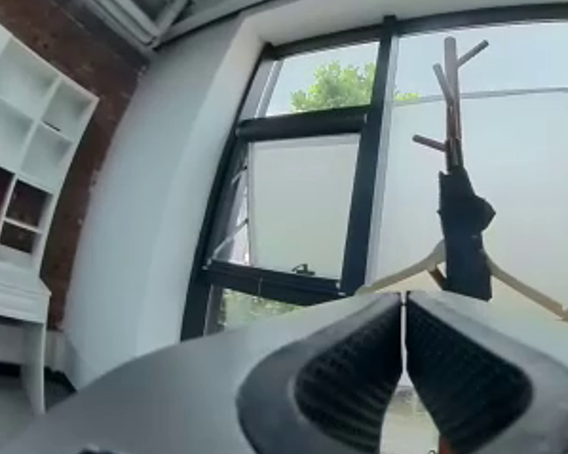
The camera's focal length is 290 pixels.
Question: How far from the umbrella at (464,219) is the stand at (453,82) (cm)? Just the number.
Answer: 31.4

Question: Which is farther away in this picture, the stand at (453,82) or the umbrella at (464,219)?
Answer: stand

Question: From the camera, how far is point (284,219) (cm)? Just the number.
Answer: 160.0

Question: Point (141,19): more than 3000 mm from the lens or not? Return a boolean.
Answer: False

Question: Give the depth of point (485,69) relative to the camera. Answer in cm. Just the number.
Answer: 97.2

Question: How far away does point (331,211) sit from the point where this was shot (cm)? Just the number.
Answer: 141.9

